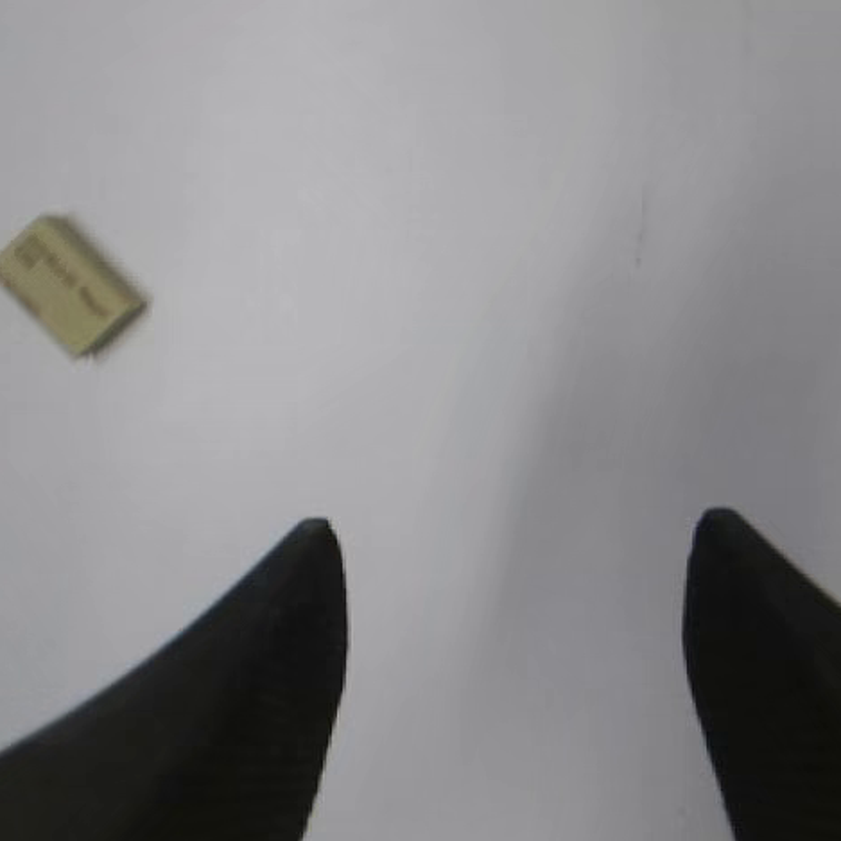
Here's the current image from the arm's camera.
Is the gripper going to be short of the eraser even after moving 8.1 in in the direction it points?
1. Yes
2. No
2. No
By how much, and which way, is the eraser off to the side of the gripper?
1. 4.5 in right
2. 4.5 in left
2. 4.5 in left
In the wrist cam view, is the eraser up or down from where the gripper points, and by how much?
0.2 in up
